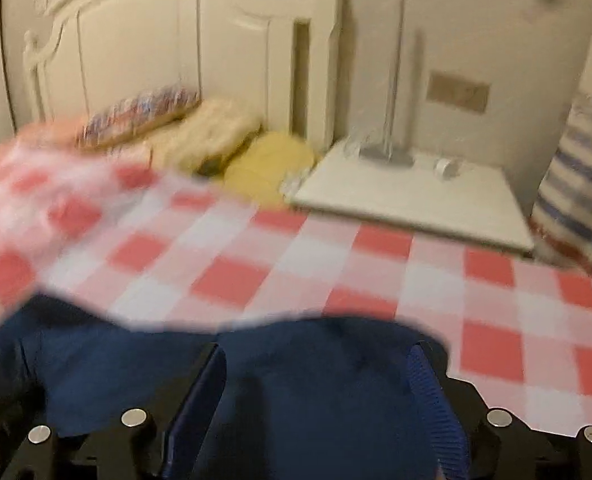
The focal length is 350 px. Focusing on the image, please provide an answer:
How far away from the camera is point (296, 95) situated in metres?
0.990

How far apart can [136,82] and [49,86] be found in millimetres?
633

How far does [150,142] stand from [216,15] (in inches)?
18.49

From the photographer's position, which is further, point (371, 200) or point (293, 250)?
point (371, 200)

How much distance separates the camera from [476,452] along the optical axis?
57 mm

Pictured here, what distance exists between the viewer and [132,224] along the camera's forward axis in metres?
0.374

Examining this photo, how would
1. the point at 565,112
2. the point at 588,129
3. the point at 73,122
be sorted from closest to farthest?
the point at 588,129 < the point at 565,112 < the point at 73,122

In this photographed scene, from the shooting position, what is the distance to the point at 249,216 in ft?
1.268

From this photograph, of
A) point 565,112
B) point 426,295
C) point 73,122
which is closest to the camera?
point 426,295

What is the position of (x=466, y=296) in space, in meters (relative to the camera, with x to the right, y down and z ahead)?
(0.153, 0.049, 0.284)

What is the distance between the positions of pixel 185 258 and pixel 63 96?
59.59 inches

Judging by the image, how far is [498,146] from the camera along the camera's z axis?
88.3 centimetres

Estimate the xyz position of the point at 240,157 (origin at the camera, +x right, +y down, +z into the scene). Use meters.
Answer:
(-0.150, -0.222, 0.912)

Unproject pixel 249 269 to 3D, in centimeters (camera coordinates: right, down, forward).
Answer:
(-4.2, 2.7, 31.4)

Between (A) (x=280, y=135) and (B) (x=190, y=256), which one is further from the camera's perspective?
(A) (x=280, y=135)

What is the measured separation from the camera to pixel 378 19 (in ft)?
2.640

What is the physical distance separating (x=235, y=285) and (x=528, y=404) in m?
0.258

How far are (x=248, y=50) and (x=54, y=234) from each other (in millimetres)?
835

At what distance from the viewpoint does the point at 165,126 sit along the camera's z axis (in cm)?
85.7

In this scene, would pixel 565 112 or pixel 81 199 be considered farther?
pixel 565 112

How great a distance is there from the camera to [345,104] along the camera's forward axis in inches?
38.45

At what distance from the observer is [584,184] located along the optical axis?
0.549m

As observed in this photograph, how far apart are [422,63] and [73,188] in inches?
35.01
